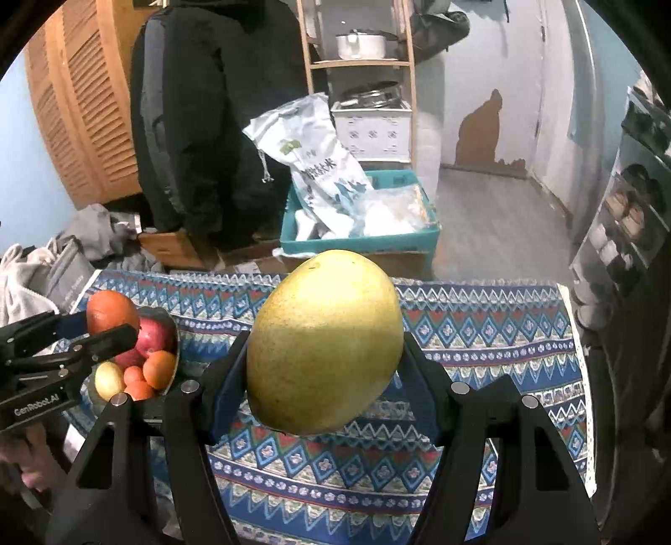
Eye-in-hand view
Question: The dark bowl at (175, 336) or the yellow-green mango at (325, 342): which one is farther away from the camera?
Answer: The dark bowl

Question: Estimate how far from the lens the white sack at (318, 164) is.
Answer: Around 58.3 cm

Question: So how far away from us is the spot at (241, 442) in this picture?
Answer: Around 26.3 cm

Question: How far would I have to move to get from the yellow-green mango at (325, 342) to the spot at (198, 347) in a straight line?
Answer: Around 37.4 cm

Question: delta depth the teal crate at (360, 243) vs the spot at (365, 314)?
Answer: Around 44.7 cm

